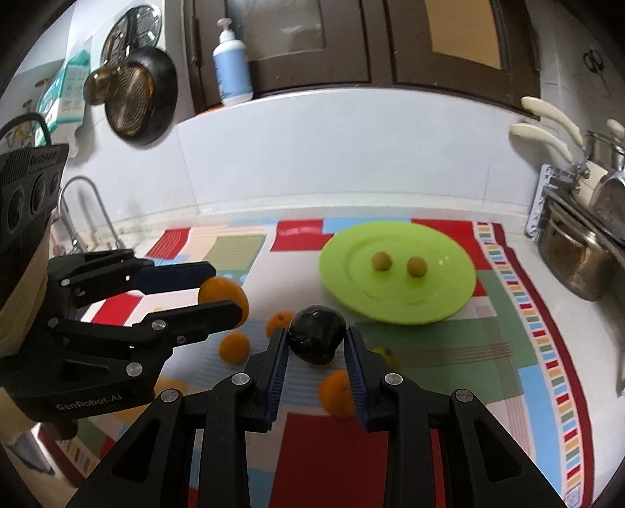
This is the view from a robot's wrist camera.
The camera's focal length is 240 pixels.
**Question:** depth from camera for the surface at (278, 218)
No need to be exact. Reply in plain English.
**Answer:** Seen from the camera, the surface at (278, 218) lies at a depth of 44 centimetres.

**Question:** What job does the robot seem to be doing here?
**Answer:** Picking up and sorting fruit

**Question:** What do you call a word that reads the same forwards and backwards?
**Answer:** A palindrome

**Question:** Which is more close to camera, the dark fruit at (317, 334) or the green plate at (449, 305)? Reply in plain English.
**Answer:** The nearer to the camera, of the dark fruit at (317, 334) and the green plate at (449, 305), is the dark fruit.

**Question:** What depth does the camera see the surface at (402, 303) at? No need to be exact. Reply in plain English.
**Answer:** The surface at (402, 303) sits 27 centimetres from the camera.

**Question:** Need to know if the surface at (364, 416) is further from the camera than the surface at (310, 145). Answer yes or no.
**Answer:** no

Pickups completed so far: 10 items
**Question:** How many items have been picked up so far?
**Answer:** 10 items have been picked up so far.

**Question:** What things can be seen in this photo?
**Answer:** There is a green plate with two small round items, several orange fruits, a dark round object, a patterned cloth, pots and pans, a pump bottle and black grippers.

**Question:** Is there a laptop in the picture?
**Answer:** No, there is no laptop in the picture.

